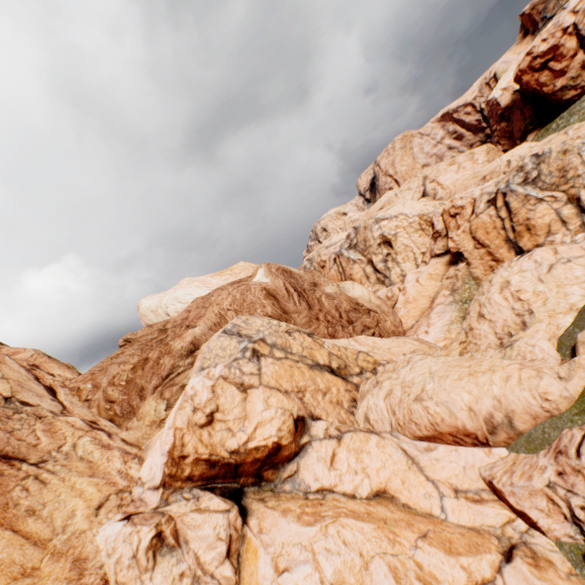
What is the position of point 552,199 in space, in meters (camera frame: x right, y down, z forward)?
(17.72, -6.31, 21.40)

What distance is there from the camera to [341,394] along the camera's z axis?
1327 cm

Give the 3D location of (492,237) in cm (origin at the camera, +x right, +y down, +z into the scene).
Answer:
(1600, -441, 2516)

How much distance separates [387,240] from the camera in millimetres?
44868

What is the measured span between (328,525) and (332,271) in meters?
47.3

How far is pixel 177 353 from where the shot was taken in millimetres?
17725

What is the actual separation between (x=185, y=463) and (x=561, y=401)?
10555 mm

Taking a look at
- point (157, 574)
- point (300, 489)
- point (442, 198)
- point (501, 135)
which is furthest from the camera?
point (501, 135)

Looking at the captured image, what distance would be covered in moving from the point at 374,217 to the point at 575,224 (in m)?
28.2

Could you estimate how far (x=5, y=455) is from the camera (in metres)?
10.4

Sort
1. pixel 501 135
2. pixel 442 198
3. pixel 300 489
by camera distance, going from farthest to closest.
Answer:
pixel 501 135 > pixel 442 198 > pixel 300 489

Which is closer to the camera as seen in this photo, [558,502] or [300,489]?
[558,502]

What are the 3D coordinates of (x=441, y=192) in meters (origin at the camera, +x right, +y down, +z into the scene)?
(26.96, -17.96, 57.05)

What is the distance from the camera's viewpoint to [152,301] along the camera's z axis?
118 ft

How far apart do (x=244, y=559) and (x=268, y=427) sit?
11.3 feet

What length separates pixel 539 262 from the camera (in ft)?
35.4

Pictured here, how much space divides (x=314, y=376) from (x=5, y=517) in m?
10.2

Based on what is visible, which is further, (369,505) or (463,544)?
(369,505)

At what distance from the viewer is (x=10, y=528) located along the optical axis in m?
8.27

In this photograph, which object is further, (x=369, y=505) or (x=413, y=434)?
(x=413, y=434)

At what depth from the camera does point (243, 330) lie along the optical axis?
15.7 meters

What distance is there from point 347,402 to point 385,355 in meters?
7.17

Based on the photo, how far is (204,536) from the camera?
8656 millimetres
